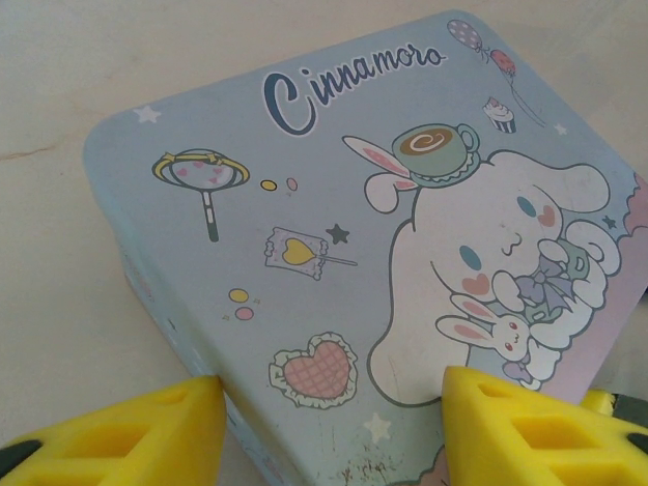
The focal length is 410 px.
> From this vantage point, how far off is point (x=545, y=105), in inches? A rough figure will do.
6 inches
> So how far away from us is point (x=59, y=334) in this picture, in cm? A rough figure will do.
14 centimeters
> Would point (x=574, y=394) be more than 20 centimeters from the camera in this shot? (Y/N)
N
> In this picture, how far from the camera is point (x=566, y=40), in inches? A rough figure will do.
15 inches
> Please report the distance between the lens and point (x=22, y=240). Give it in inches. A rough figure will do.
6 inches
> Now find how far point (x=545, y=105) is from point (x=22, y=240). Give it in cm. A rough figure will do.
20 centimeters
